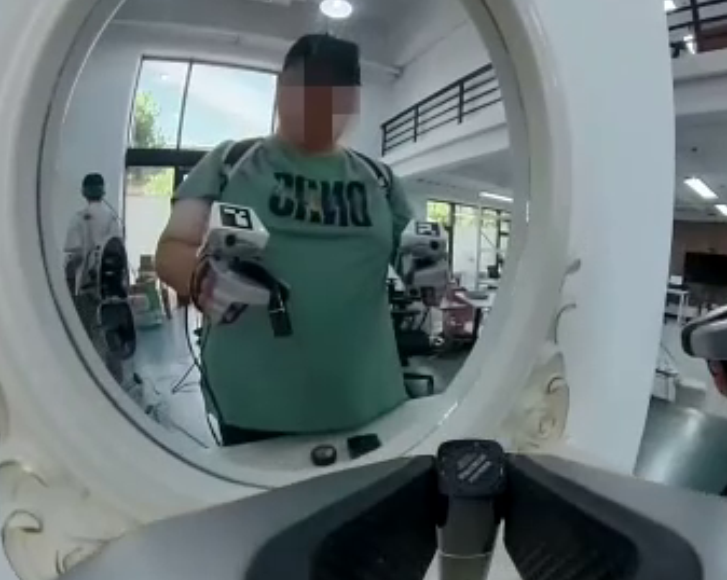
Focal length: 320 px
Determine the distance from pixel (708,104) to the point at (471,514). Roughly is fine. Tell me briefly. Straight-line distance, pixel (708,104) to the point at (471,514): 319 cm.
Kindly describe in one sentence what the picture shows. A person in a green T-shirt and a dark cap, whose face is blurred, is reflected in an oval mirror with an ornate white frame while holding a gripper device in each hand, and the dark jaws of a gripper are visible in the foreground.
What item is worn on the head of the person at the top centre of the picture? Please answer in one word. Cap
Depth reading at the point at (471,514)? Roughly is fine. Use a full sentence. The photo places the point at (471,514) at a depth of 9 cm.
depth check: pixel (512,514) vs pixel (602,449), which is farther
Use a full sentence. Depth comparison of pixel (512,514) and pixel (602,449): the farther is pixel (602,449).
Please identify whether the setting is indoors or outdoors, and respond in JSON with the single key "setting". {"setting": "indoors"}
